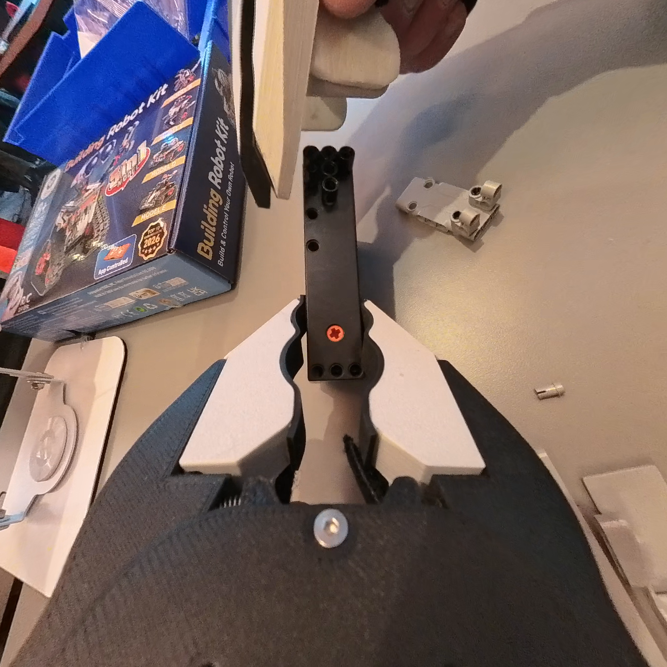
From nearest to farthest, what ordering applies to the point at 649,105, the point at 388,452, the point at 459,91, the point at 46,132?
the point at 388,452 < the point at 649,105 < the point at 459,91 < the point at 46,132

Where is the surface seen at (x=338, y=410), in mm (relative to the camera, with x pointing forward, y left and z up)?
(170, -3, -47)

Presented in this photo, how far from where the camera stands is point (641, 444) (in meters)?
0.110

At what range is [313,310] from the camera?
12.3 cm

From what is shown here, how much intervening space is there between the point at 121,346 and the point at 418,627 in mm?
339

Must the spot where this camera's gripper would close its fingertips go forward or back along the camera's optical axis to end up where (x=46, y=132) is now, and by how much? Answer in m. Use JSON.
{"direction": "forward", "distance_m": 0.185}

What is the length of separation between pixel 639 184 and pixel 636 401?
102mm

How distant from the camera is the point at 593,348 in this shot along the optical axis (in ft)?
0.408

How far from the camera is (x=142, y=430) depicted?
245 millimetres

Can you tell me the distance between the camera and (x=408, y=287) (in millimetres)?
171

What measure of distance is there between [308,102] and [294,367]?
0.137m

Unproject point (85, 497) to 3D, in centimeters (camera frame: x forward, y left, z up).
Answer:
(24.8, 21.9, -14.5)

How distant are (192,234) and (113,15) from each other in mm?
365

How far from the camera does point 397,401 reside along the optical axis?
79mm

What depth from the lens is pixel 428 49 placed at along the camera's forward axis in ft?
0.490

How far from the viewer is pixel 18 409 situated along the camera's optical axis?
364mm

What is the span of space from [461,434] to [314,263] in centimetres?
8.9

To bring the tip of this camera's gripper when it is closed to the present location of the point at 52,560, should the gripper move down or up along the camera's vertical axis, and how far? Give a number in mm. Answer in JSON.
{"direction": "down", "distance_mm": 214}

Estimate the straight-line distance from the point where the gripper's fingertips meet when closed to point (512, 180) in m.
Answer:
0.125

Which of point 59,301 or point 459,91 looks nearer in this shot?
point 459,91

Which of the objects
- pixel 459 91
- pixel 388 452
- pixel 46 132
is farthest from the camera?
pixel 46 132

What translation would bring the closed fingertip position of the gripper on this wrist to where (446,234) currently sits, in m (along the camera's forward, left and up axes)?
(0.018, -0.068, 0.044)

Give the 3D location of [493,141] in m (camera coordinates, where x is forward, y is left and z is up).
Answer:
(0.171, -0.098, 0.117)

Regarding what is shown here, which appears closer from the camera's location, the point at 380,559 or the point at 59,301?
the point at 380,559

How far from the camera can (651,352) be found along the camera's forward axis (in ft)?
0.380

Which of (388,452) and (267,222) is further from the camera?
(267,222)

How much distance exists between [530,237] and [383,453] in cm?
14.5
